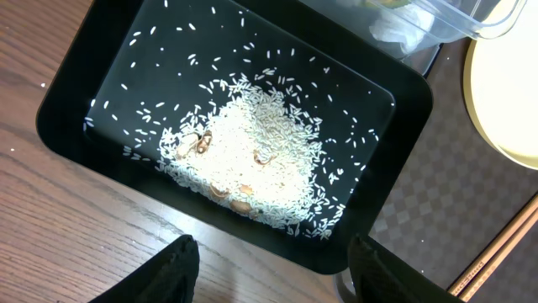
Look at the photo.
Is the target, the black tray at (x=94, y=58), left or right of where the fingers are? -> Left
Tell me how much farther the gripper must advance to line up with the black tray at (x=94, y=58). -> Roughly 15.8 cm
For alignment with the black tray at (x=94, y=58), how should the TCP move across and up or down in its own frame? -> Left 14.2 cm, up 4.4 cm
